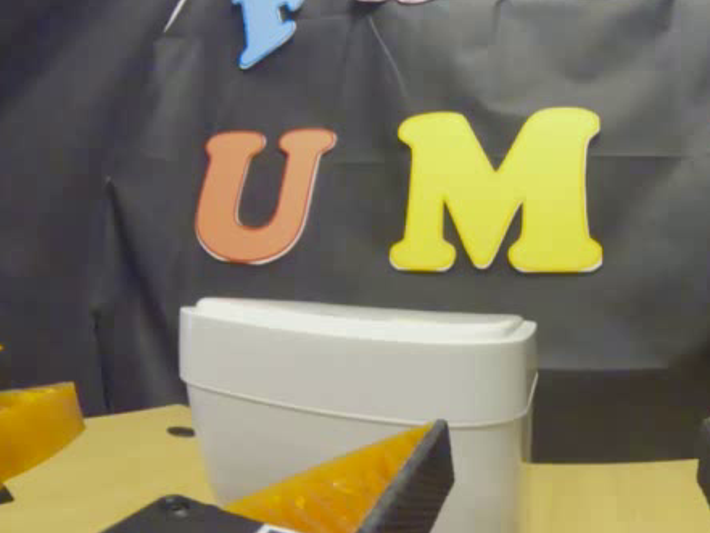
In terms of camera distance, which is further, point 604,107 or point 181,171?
point 181,171

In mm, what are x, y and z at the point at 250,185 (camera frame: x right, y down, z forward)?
(-177, -137, 821)

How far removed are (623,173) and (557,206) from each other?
98 mm

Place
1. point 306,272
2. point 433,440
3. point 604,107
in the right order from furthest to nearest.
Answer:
1. point 306,272
2. point 604,107
3. point 433,440

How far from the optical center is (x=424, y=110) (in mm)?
684

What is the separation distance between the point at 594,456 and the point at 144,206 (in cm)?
82.5

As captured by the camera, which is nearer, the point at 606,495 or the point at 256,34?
the point at 606,495

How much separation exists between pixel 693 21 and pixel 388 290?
0.594 metres

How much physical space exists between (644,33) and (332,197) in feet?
1.688

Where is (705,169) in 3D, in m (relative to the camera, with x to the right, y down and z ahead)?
(0.405, -0.126, 0.486)

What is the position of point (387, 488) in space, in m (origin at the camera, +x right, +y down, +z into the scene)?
(0.002, 0.055, 0.105)

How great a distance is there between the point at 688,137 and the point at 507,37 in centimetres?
29.6

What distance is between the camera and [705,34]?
45.2 cm

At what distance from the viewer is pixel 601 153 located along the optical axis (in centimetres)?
56.2

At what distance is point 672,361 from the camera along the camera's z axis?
547mm

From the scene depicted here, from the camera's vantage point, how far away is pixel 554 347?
2.066ft

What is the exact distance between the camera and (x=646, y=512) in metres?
0.426

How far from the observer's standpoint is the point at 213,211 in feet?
2.783

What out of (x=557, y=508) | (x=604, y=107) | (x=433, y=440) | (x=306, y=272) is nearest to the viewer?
(x=433, y=440)

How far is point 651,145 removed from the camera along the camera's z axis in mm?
522

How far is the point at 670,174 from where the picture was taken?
0.516 meters

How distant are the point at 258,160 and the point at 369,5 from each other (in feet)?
1.052

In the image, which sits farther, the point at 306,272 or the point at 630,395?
the point at 306,272
